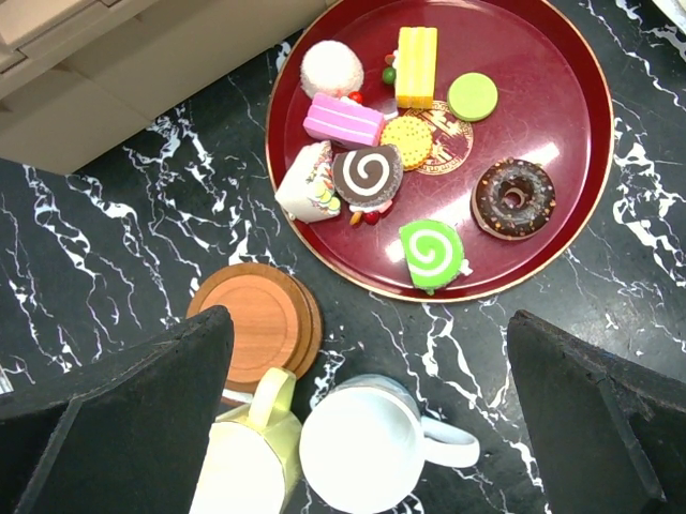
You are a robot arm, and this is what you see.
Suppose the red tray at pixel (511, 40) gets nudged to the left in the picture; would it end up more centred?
Yes
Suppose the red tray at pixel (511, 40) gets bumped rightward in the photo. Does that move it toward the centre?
No
